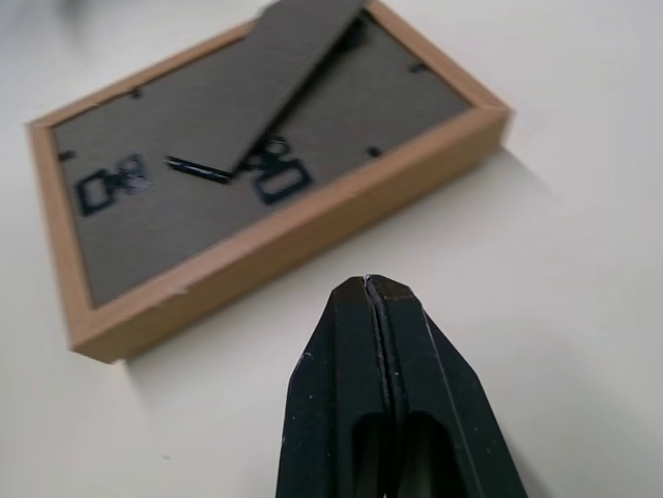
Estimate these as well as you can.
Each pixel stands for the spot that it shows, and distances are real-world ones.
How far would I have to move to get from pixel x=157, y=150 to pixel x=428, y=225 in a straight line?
11.2 cm
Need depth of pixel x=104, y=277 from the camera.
13.7 cm
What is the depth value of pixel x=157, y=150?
16.4 cm
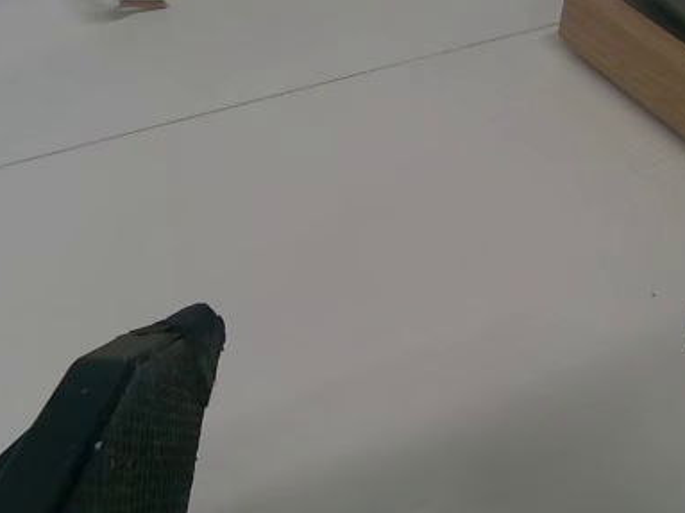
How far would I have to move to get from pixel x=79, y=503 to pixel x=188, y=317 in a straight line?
4.1 cm
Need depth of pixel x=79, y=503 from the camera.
6.3 cm
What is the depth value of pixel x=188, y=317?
10.1 cm
